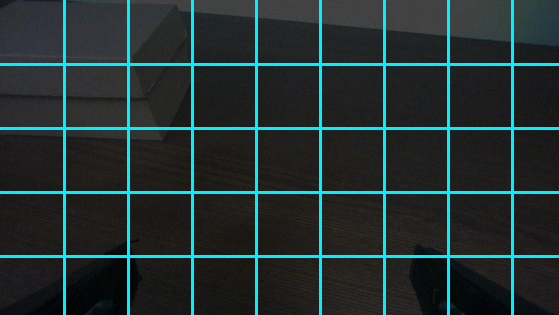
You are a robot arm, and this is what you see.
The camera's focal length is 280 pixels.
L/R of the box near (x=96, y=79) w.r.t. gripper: Left.
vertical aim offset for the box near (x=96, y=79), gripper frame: Up 27 millimetres.
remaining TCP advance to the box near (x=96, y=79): 199 millimetres.
